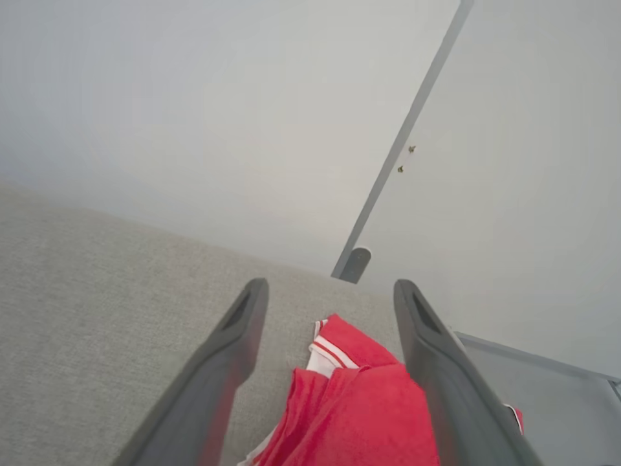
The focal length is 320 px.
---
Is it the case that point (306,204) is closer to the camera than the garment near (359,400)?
no
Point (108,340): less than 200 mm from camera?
no
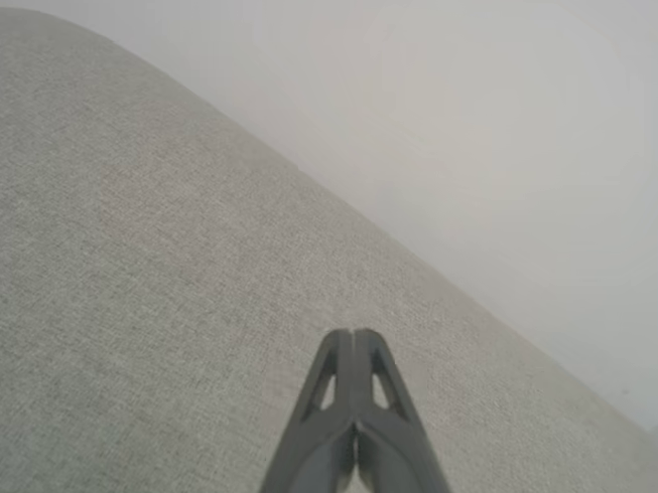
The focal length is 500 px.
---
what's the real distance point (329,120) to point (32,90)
369 mm
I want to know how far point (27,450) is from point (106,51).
334 mm
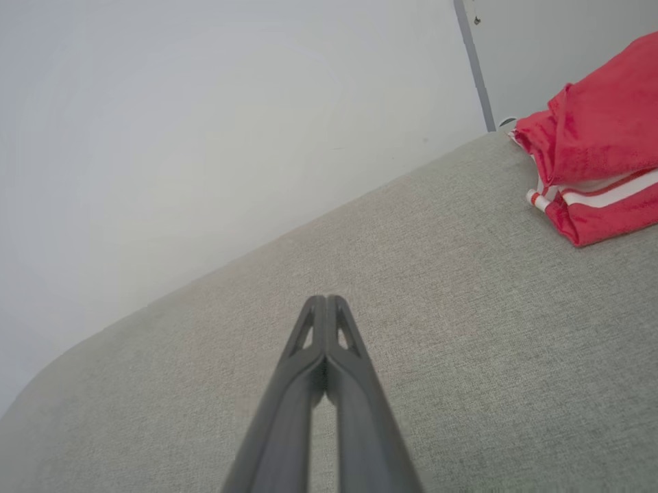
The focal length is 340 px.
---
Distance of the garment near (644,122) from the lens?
208 mm
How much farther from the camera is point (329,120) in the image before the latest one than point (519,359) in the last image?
442 mm
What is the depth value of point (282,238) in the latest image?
443 mm
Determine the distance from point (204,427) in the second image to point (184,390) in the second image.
18 mm
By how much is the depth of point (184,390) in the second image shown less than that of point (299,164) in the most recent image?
406 mm
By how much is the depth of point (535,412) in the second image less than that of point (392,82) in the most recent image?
219 mm
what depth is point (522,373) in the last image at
170 mm
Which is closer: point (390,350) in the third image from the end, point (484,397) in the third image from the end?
point (484,397) in the third image from the end
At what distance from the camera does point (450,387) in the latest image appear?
184 mm
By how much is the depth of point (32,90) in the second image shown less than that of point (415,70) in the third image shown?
239 mm
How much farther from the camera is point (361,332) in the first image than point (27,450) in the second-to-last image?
174 mm
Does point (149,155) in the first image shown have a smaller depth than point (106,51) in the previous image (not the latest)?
no
